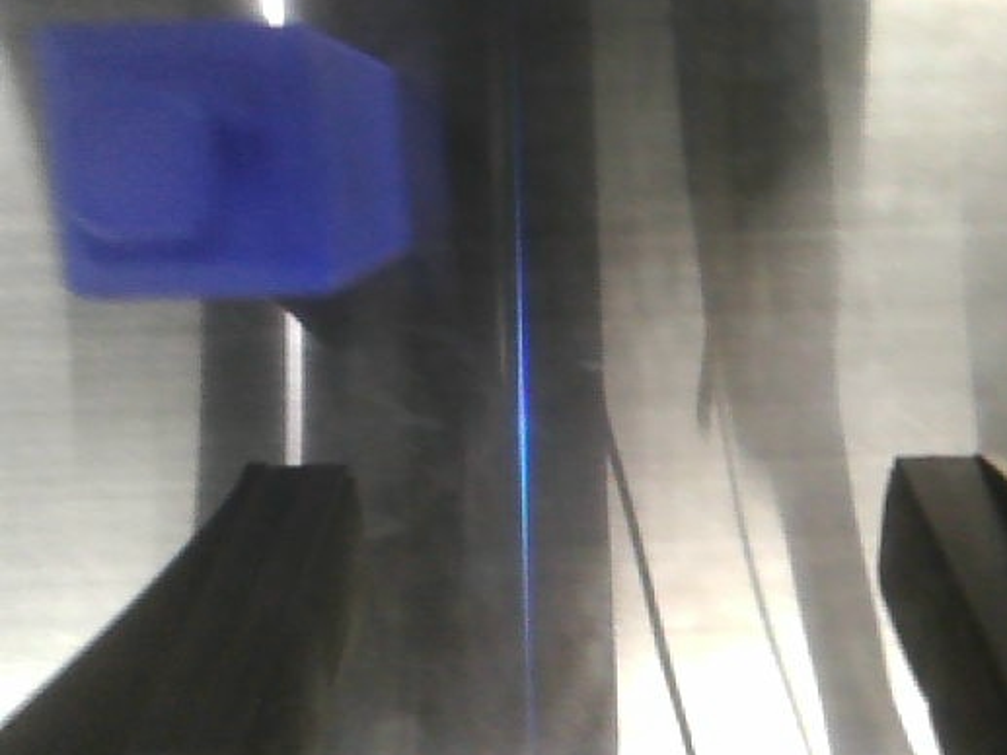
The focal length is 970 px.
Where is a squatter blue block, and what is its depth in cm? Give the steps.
Pixel: (230, 162)
Endpoints: (223, 21), (229, 295)
Size in the image = sqrt((229 - 223)**2 + (295 - 21)**2) = 274 px
Actual size ~ 4.6 cm
Distance = focal length * actual size / size in the image = 970 * 4.6 / 274 = 16.3 cm
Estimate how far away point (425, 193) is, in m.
0.236
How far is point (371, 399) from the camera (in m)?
0.240
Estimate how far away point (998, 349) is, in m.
0.241
